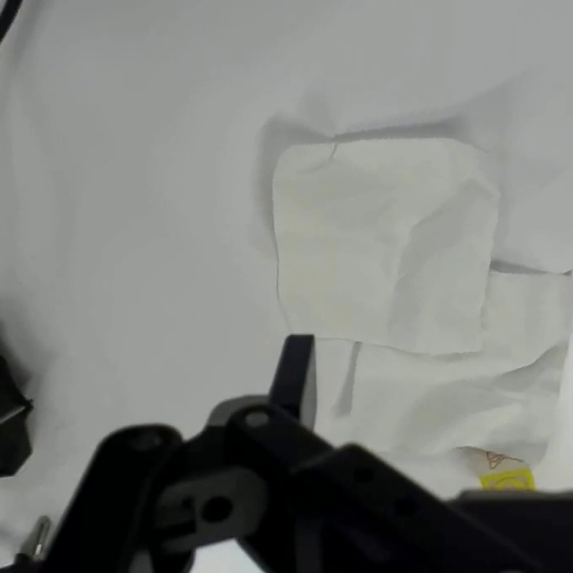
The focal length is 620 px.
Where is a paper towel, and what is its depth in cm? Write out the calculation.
Location: (384, 200)
Edges: (276, 246), (492, 246)
Span in pixels = 492 - 276 = 216 px
Actual span: about 11.9 cm
Depth = focal length * actual span / span in pixels = 620 * 11.9 / 216 = 34.2 cm
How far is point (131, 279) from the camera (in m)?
0.360
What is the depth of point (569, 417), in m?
0.375
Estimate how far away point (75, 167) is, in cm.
33.8
